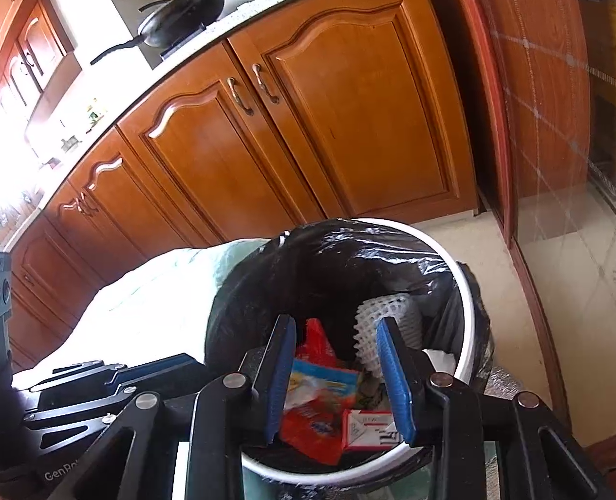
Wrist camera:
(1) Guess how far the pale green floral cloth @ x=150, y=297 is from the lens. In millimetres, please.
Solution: It's about 400mm away.
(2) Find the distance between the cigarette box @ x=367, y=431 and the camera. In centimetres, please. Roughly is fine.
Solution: Approximately 18cm.
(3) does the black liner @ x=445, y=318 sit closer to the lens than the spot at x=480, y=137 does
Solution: Yes
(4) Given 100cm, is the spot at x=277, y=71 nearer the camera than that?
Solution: Yes
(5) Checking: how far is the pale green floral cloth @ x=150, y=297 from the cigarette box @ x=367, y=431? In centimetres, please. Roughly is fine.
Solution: It comes to 36cm.
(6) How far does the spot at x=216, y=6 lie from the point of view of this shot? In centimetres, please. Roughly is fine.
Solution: It's 70cm away.
